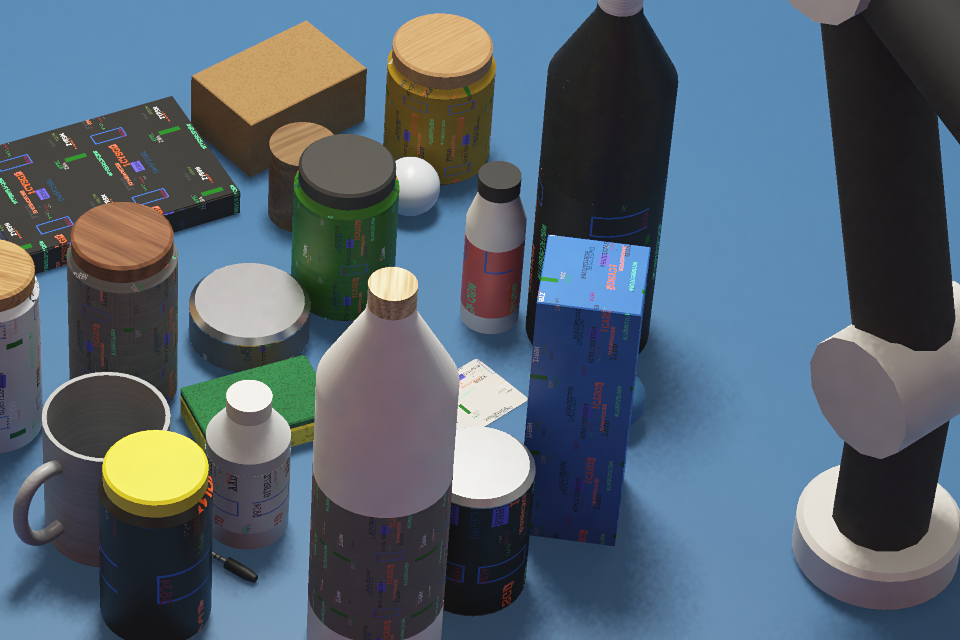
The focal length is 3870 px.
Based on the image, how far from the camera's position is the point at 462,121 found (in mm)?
2811

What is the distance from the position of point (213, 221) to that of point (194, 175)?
0.037m

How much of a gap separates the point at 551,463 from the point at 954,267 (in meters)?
0.425

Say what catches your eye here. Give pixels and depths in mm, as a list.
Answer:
- ball (416,186): 2799 mm
- jar (441,95): 2792 mm

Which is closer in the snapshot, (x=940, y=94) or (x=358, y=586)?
(x=940, y=94)

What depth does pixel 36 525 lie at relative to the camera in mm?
2581

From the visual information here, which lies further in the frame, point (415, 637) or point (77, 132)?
point (77, 132)

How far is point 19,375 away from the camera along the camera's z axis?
257.9cm

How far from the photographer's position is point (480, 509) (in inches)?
97.18

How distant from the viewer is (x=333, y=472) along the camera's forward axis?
7.806 ft

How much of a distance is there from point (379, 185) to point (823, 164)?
400 millimetres

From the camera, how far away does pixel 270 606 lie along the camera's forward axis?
253.9 cm

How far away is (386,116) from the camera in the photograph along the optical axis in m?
2.842

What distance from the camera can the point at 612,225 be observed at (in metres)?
2.627

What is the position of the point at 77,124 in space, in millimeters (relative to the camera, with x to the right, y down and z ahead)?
(-297, -144, 2852)

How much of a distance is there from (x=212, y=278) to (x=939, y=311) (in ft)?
1.813

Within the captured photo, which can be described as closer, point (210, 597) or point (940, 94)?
point (940, 94)

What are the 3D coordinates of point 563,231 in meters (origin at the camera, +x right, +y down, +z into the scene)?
(0.057, -0.060, 2.641)
